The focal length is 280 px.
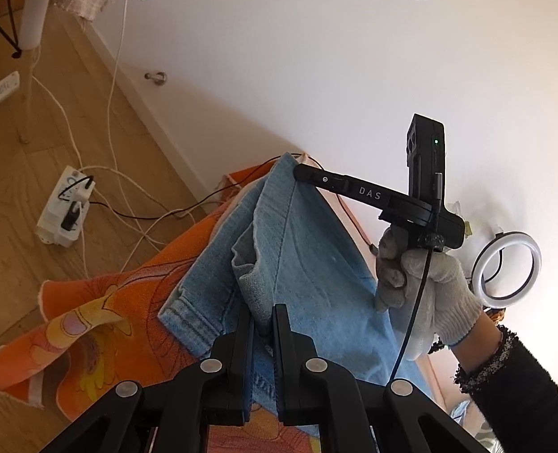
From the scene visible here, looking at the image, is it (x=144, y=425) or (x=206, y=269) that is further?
(x=206, y=269)

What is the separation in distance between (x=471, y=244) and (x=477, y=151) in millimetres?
247

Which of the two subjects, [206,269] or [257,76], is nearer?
[206,269]

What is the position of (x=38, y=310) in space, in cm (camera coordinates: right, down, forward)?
(-34.2, 11.6, 26.3)

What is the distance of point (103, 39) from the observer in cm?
63.0

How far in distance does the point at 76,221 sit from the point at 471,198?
2.762 feet

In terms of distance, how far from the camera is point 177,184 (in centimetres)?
71.0

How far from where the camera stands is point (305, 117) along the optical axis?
24.31 inches

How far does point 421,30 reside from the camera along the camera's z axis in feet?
1.518

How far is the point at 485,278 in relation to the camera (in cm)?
57.2

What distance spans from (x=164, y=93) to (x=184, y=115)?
0.332ft

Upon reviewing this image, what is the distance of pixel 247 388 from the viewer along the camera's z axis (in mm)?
75

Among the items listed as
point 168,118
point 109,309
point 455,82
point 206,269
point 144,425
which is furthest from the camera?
point 168,118

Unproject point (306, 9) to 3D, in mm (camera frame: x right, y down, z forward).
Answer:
(74, -533, 510)

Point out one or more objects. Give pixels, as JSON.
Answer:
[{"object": "ring light", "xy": [505, 269]}, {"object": "light blue denim pants", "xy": [304, 266]}, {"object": "orange flowered cloth", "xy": [103, 337]}]

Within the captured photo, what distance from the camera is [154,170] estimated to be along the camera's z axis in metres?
0.651

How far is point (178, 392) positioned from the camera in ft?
0.203

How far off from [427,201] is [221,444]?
0.805ft
